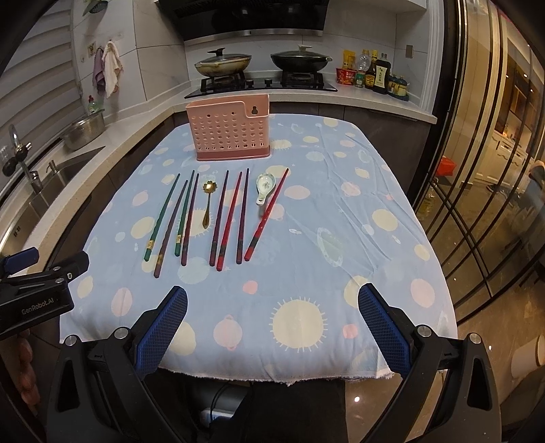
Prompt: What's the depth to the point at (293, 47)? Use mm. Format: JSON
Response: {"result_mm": 984}

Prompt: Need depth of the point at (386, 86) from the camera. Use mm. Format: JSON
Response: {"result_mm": 902}

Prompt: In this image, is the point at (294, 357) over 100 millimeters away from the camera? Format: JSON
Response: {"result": true}

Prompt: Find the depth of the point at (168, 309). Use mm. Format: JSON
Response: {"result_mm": 87}

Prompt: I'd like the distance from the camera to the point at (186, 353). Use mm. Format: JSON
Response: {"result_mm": 211}

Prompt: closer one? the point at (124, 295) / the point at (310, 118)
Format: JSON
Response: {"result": "point at (124, 295)"}

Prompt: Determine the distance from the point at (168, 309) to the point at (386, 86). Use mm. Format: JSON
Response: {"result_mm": 1396}

